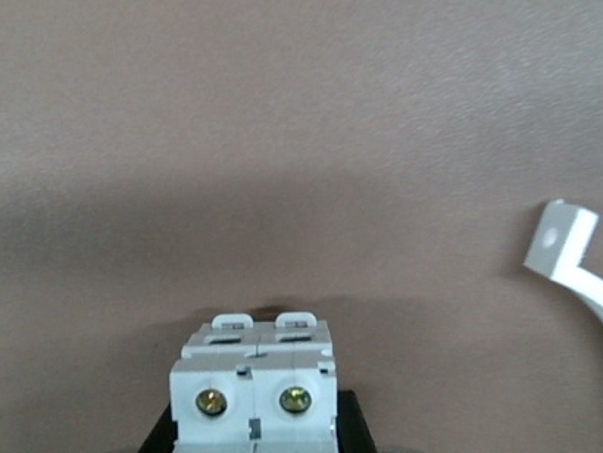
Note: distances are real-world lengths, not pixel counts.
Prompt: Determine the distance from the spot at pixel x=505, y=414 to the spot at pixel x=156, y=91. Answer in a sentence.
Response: The distance from the spot at pixel x=505, y=414 to the spot at pixel x=156, y=91 is 0.144 m.

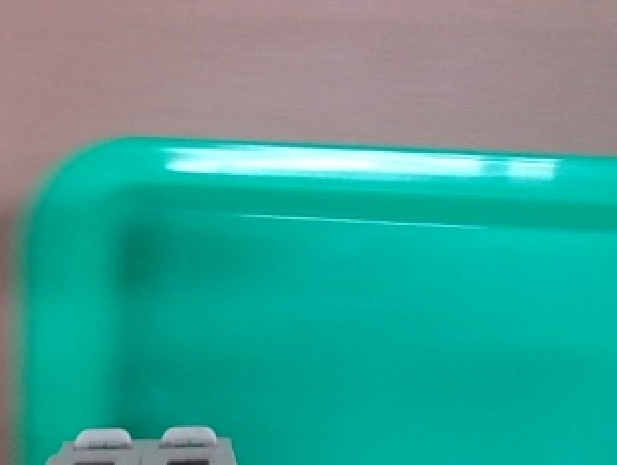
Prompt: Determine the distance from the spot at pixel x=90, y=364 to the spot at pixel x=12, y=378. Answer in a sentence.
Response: The distance from the spot at pixel x=90, y=364 to the spot at pixel x=12, y=378 is 0.034 m.

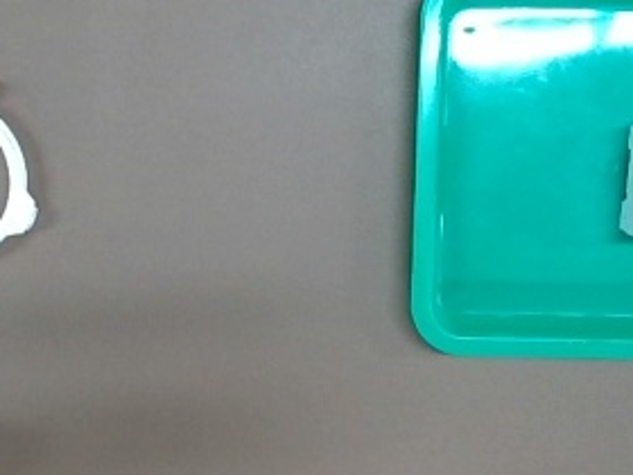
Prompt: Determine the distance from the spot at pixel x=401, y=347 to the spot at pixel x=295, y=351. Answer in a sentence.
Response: The distance from the spot at pixel x=401, y=347 to the spot at pixel x=295, y=351 is 0.077 m.

